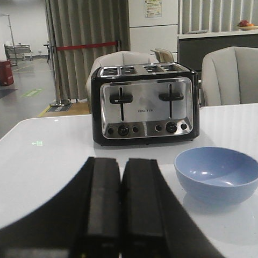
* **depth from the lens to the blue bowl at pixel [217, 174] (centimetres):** 49
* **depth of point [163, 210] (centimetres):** 8
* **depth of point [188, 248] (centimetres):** 7
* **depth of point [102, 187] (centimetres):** 9
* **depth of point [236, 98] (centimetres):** 140
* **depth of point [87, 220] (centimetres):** 8
